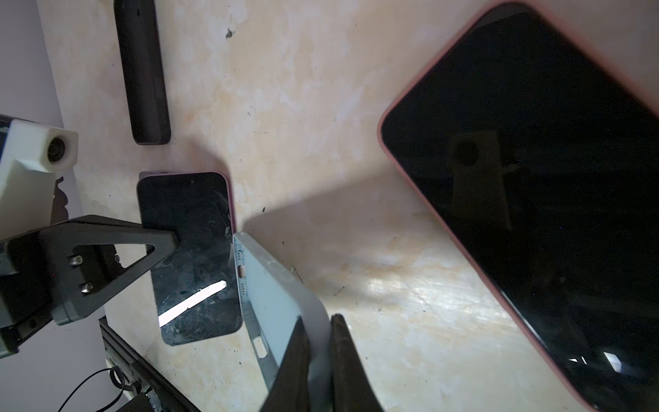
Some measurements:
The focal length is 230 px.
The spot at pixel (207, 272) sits 21.0 centimeters from the camera.
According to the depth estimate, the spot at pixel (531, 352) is 10.8 centimeters from the camera.
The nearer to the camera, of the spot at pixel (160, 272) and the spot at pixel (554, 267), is the spot at pixel (554, 267).
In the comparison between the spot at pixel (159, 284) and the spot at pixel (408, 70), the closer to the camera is the spot at pixel (408, 70).
